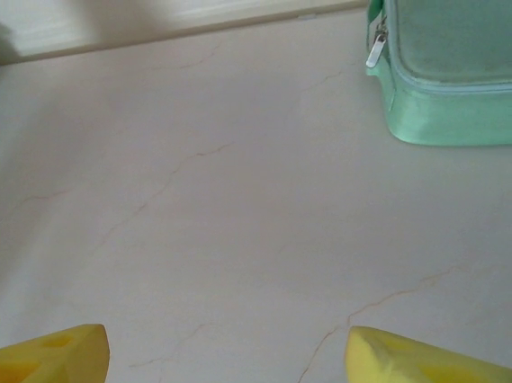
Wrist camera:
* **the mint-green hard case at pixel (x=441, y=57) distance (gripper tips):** 338 millimeters
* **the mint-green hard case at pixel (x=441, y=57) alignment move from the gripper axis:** right by 190 millimeters, up by 58 millimeters
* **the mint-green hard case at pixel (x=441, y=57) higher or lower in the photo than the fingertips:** higher
